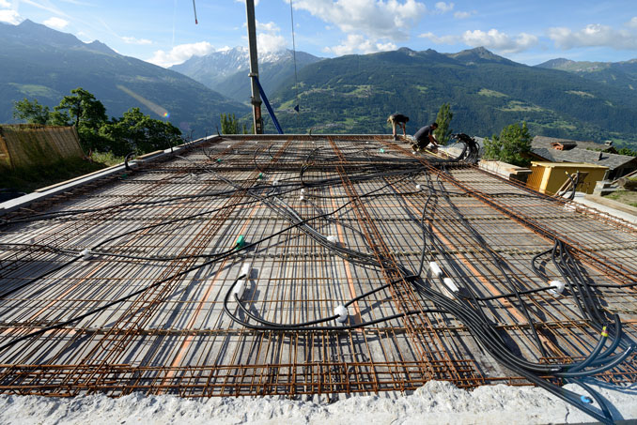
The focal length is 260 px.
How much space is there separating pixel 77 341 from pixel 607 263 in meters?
8.30

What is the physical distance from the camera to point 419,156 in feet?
37.5

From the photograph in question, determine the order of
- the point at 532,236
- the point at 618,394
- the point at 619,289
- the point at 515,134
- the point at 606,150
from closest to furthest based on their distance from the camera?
the point at 618,394 < the point at 619,289 < the point at 532,236 < the point at 515,134 < the point at 606,150

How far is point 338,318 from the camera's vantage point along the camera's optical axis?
334 centimetres

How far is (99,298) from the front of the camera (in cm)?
384

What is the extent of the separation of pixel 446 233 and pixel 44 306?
23.1 ft

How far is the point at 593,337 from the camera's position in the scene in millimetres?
3305

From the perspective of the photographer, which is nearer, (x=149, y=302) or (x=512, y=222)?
(x=149, y=302)

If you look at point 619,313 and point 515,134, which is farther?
point 515,134

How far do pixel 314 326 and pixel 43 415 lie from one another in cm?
260

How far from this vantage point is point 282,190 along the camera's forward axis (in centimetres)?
777

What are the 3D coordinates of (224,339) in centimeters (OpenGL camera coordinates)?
(-118, -159, -323)

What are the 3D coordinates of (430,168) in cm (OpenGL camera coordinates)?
(418, 165, -961)

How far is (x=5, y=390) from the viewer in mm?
2568

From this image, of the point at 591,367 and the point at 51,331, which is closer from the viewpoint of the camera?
the point at 591,367

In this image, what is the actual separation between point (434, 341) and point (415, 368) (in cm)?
45

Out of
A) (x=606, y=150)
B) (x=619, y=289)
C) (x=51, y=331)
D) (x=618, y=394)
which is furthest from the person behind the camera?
(x=606, y=150)

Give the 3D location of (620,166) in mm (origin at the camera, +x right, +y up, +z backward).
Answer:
(48320, 7364, -41250)

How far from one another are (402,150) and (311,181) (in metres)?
6.41

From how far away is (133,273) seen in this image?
4363mm

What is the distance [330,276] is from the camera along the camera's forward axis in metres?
4.32

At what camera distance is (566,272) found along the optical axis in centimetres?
428

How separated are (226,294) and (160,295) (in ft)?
3.42
